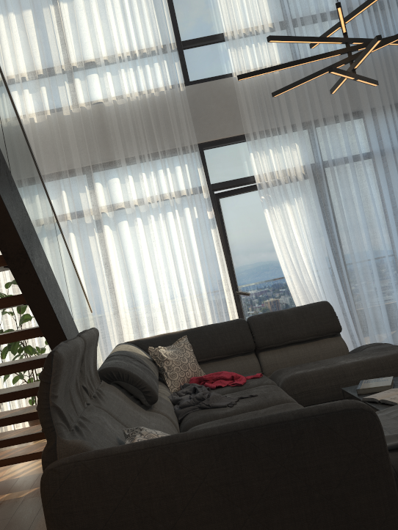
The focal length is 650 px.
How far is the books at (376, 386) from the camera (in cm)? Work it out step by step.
Edge pixels: (357, 388), (392, 383)
True size ~ 19.6 cm
Apparent size = sqrt((392 - 357)**2 + (388 - 383)**2) = 35 px
Depth = focal length * true size / apparent size = 650 * 19.6 / 35 = 364.0 cm
